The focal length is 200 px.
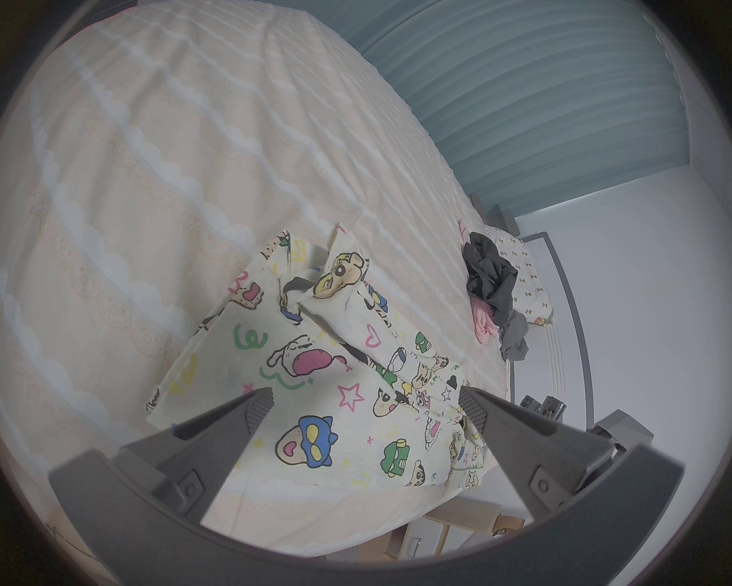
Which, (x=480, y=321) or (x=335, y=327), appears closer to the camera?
(x=335, y=327)

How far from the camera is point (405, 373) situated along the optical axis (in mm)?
217

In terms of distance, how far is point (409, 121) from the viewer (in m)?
0.642

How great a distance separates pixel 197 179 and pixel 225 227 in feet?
0.160

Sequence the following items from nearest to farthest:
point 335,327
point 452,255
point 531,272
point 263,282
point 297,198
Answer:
point 263,282 → point 335,327 → point 297,198 → point 452,255 → point 531,272

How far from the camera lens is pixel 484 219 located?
4.560ft

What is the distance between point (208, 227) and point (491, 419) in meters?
0.199

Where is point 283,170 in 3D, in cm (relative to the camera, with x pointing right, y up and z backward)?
(-8.3, 12.4, -17.2)

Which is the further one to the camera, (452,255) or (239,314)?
(452,255)

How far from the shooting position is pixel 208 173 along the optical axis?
0.385 ft

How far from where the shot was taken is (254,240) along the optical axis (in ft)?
0.462

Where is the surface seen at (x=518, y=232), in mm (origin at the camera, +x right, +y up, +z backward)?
(1223, 483, -1295)

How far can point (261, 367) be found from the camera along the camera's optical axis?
0.363 ft

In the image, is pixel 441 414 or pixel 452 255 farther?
pixel 452 255

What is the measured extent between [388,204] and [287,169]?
17.9 centimetres

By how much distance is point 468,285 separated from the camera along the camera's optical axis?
537 millimetres

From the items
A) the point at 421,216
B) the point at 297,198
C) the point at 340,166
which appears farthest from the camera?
the point at 421,216

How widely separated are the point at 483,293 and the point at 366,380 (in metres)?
0.474

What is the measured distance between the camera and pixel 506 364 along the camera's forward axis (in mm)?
889

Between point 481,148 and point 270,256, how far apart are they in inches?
62.73

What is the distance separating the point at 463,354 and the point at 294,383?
392mm

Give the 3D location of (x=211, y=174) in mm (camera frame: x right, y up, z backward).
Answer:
(-124, 96, -119)

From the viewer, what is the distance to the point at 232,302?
0.100m
